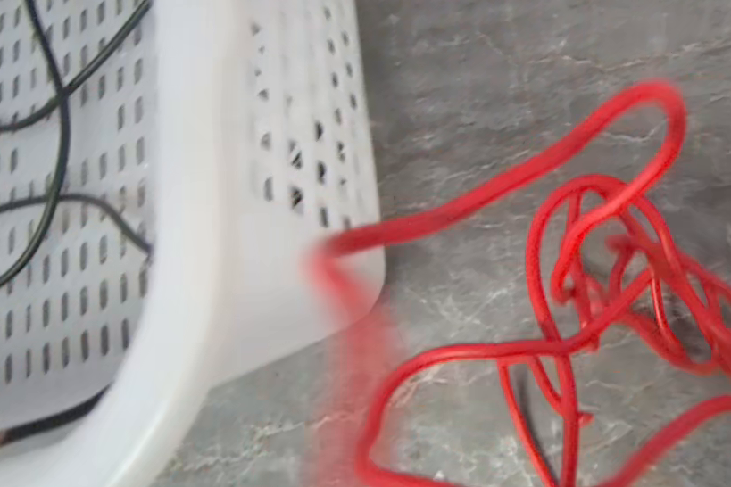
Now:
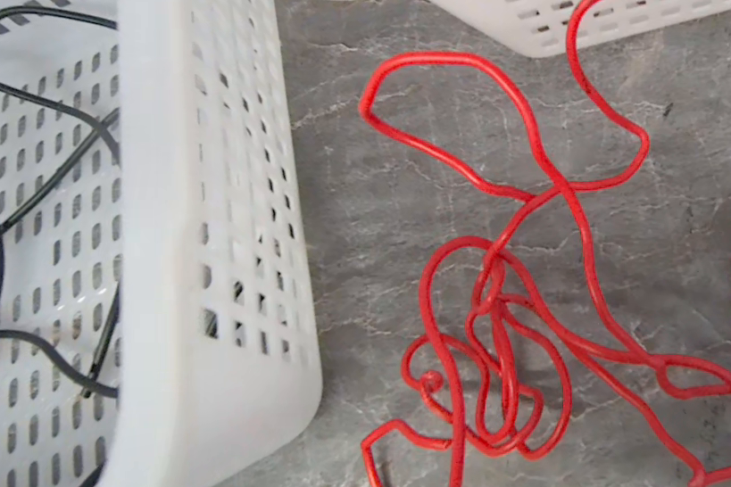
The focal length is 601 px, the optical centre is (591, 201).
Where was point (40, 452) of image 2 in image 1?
[110, 316]
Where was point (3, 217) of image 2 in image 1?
[67, 79]
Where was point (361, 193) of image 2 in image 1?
[428, 68]
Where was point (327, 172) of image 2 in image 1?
[391, 44]
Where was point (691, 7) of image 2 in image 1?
out of view
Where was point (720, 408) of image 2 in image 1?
out of view
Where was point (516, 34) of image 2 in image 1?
out of view
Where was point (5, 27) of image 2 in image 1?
out of view
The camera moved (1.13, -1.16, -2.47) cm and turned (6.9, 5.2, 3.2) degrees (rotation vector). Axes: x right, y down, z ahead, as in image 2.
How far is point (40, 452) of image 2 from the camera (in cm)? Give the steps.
In image 1: (110, 316)
Lens distortion: small, but non-square pixels can throw off triangulation
Estimated depth ≈ 22.0 cm
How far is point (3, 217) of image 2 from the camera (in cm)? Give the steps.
In image 1: (67, 79)
Lens distortion: small, but non-square pixels can throw off triangulation
Estimated depth ≈ 25.4 cm
